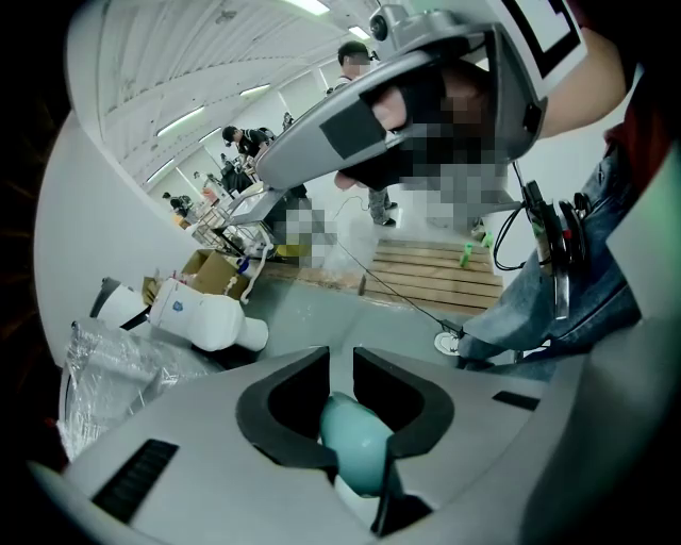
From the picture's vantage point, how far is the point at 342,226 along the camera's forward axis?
213.0 cm

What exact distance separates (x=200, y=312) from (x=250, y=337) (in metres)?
0.40

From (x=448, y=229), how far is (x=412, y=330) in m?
1.26

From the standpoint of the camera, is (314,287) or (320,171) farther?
(314,287)

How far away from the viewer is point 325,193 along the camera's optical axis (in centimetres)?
284.3

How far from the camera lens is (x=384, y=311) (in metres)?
1.03

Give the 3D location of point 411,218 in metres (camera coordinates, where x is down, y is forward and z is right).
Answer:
(-0.622, 1.796, 0.838)

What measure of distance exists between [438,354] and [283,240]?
1318mm

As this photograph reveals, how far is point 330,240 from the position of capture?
203.5cm

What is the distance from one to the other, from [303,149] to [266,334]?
137.0cm

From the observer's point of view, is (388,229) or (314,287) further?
(388,229)

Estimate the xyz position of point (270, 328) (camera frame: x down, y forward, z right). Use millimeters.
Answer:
(474, 1221, -576)

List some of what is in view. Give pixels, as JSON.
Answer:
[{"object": "thin mop handle", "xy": [355, 447]}]

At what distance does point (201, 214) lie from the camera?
5.71m

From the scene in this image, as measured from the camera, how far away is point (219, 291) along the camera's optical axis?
4.440 feet

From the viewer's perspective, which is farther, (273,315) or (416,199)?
(416,199)

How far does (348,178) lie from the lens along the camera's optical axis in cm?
12.4

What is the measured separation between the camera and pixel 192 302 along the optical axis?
0.94 meters
